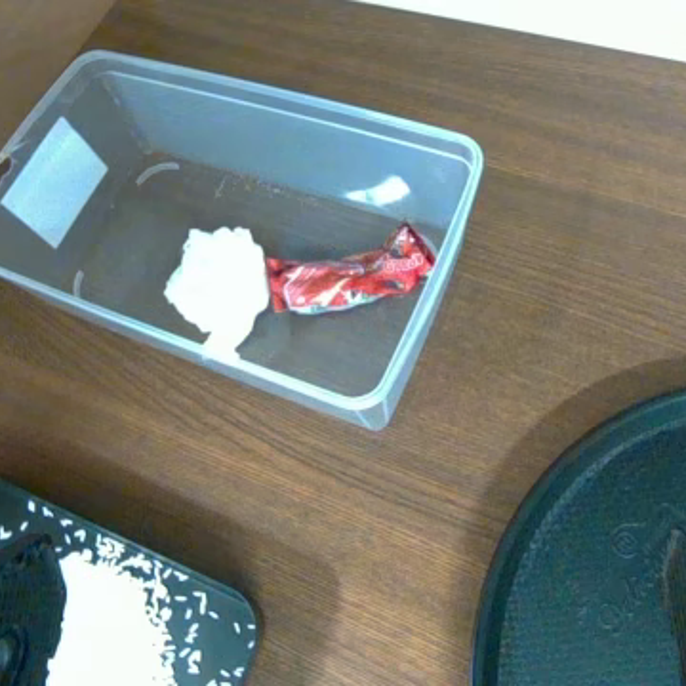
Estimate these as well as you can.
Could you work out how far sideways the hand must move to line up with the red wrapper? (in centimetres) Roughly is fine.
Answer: That's 2 cm to the left.
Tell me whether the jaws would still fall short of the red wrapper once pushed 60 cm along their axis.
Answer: no
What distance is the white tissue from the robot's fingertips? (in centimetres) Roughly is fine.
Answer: I estimate 37 cm.
